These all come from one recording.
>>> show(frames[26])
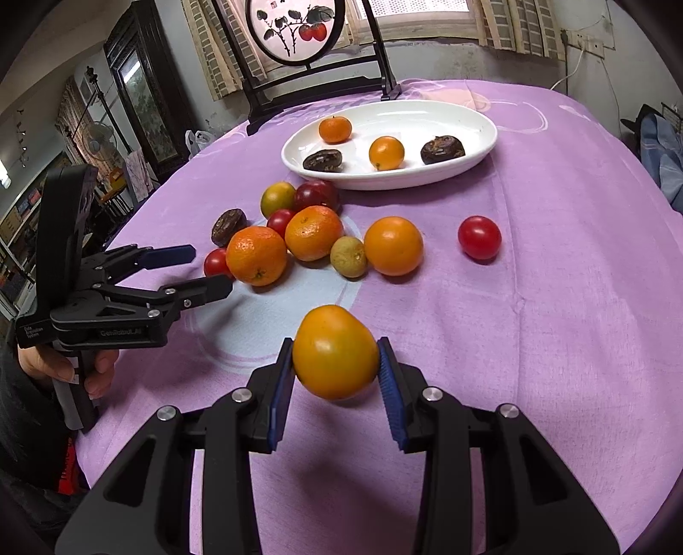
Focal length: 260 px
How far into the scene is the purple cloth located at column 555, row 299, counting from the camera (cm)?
11.8 cm, roughly.
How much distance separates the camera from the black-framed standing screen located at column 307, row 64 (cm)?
The black-framed standing screen located at column 307, row 64 sits about 43.3 cm away.
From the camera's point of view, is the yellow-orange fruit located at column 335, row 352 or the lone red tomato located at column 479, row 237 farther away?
The lone red tomato, it's more distant.
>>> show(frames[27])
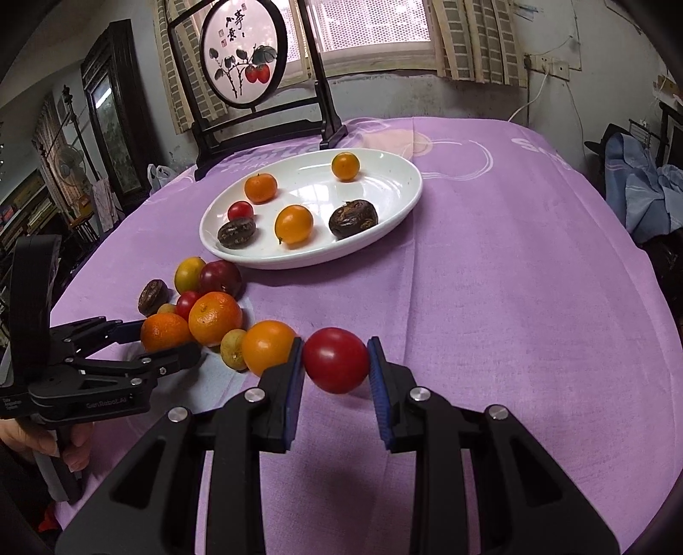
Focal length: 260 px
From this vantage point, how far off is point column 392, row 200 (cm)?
Looks like 26.9 cm.
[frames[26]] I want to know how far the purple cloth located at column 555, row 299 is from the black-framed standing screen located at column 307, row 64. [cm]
roughly 61.1 cm
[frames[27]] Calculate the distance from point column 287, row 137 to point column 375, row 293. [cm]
About 46.4 cm, straight-line.
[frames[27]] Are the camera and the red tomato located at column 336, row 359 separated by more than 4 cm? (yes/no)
yes
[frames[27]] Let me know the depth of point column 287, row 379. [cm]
Point column 287, row 379 sits about 8.7 cm away.
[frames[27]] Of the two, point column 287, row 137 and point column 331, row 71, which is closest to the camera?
Point column 287, row 137, by the look of it.
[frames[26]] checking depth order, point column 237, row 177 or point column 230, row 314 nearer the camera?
Point column 230, row 314.
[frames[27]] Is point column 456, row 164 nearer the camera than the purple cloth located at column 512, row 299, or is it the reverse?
The purple cloth located at column 512, row 299, by the look of it.
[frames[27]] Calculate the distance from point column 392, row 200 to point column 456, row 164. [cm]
Roughly 12.7 cm in a straight line.
